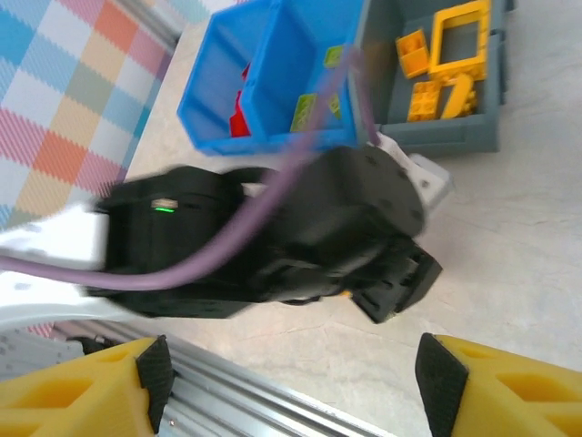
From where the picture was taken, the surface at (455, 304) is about 376 mm away.
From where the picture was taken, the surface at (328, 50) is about 577 mm away.
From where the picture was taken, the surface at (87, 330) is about 717 mm away.
